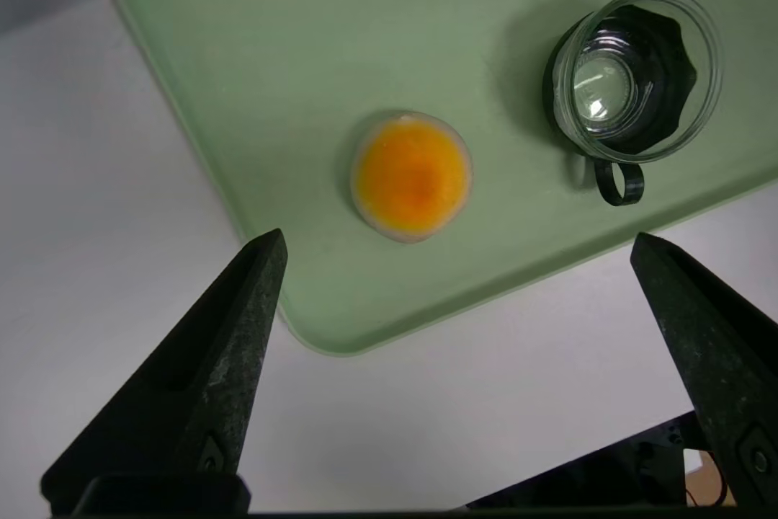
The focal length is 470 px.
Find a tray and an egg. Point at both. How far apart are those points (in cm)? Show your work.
Tray: pixel (284, 71), depth: about 24.3 cm
Egg: pixel (412, 170), depth: about 23.0 cm
Offset in the image plane: about 8.7 cm
Depth offset = 24.3 - 23.0 = 1.3 cm
Straight-line distance = sqrt(offset in the image plane^2 + depth offset^2) = sqrt(8.7^2 + 1.3^2) = 8.8 cm
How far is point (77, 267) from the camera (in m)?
0.258
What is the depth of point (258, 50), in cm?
24.0
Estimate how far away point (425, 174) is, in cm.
23.2
